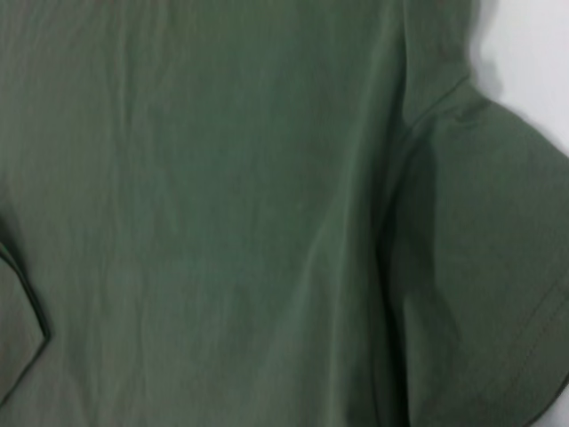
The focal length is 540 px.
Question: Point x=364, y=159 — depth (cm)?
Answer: roughly 23.9 cm

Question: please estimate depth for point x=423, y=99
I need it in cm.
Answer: roughly 22.9 cm

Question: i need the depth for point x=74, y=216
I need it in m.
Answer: roughly 0.379 m

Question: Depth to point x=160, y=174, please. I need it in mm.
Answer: roughly 330 mm

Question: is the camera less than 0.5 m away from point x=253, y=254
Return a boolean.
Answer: true

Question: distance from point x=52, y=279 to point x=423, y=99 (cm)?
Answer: roughly 28.4 cm

